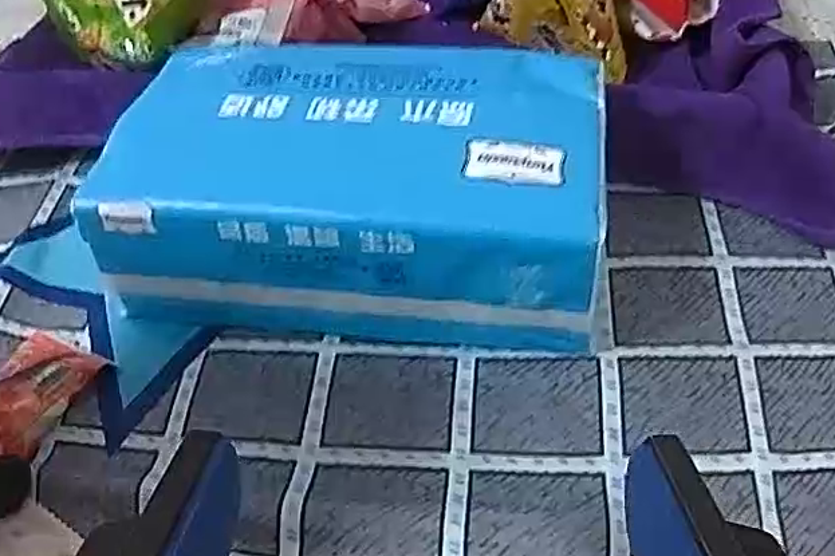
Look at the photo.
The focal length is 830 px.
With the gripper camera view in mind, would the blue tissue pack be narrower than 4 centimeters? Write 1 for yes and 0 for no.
0
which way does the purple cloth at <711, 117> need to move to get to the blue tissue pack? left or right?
Left
